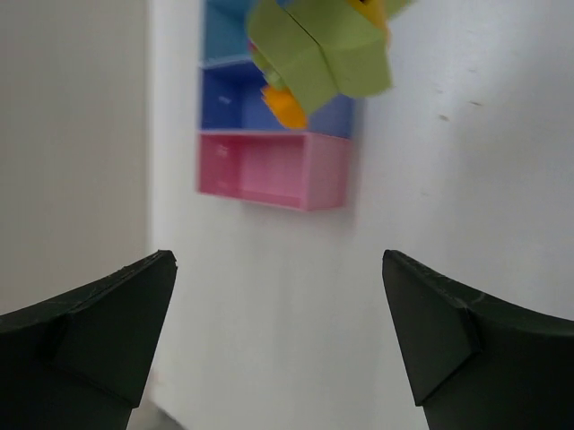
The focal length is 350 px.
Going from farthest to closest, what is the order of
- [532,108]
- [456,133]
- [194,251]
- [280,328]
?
[194,251]
[280,328]
[456,133]
[532,108]

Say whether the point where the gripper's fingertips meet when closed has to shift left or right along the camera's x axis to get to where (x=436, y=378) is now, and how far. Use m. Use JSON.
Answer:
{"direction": "right", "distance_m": 0.047}

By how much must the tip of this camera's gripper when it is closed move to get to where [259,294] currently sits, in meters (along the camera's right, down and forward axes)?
(-0.035, 0.085, 0.331)

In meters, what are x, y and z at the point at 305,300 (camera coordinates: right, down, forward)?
(0.019, 0.099, 0.431)

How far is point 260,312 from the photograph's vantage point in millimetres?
482

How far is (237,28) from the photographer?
17.01 inches

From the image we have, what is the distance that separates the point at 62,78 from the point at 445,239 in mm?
548

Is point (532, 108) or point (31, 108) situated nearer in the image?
point (532, 108)

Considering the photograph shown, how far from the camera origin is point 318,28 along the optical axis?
142 millimetres

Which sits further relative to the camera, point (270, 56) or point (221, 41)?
point (221, 41)

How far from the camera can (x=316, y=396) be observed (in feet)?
1.422

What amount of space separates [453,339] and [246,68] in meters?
0.372

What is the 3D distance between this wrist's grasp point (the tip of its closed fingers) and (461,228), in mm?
230

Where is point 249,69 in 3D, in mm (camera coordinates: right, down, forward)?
(-45, -169, 392)

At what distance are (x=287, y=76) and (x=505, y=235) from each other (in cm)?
24.5

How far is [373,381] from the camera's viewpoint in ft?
1.253

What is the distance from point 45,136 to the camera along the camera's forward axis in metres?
0.492

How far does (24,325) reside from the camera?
0.240 ft

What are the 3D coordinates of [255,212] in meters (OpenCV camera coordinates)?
(-0.046, -0.010, 0.472)

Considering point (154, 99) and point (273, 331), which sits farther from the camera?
point (154, 99)

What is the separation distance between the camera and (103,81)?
21.34 inches

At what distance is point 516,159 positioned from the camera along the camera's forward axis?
11.15 inches

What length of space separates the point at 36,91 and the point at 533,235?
60.8 centimetres

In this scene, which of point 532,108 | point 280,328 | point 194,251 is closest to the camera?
point 532,108

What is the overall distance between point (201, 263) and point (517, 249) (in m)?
0.427

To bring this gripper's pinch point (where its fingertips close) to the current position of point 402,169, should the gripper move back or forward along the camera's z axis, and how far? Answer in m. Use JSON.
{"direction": "forward", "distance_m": 0.193}

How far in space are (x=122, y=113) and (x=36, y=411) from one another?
1.923ft
